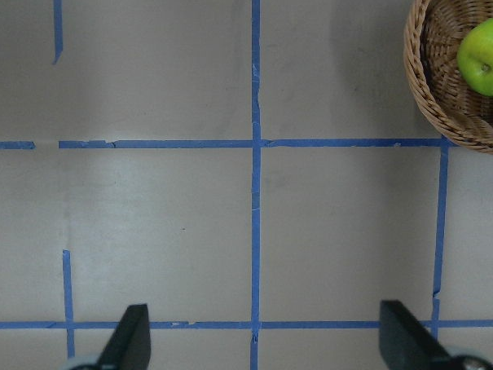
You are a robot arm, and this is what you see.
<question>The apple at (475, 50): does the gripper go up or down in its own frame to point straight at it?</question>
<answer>Up.</answer>
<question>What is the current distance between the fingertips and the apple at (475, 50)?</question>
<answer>Roughly 38.9cm.</answer>
